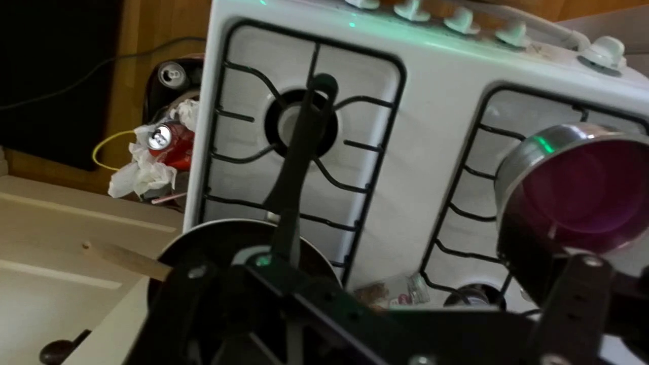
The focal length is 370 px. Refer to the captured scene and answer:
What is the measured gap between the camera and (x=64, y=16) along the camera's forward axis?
1.380m

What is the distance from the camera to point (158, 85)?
33.83 inches

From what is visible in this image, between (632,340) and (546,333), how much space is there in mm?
63

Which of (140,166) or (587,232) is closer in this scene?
(587,232)

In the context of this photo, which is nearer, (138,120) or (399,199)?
(399,199)

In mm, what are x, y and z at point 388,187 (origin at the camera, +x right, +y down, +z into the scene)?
(84, 5, 513)

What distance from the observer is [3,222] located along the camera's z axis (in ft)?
4.355

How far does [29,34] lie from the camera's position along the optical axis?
1401 mm

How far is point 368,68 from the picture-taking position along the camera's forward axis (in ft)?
1.576

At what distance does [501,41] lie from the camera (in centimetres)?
49.8

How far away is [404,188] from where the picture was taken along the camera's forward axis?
51.2cm

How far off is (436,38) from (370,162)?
0.587 ft

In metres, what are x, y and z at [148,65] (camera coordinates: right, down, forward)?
(-0.692, -0.459, 1.437)

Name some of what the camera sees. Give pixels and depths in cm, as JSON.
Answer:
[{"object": "jar", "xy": [398, 291], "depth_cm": 52.1}, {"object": "purple bowl", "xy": [583, 195], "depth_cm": 45.3}]

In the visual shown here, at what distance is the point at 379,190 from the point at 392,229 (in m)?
0.062

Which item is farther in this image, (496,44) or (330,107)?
(496,44)

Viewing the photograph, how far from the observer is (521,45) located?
491mm

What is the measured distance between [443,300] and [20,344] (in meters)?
1.025
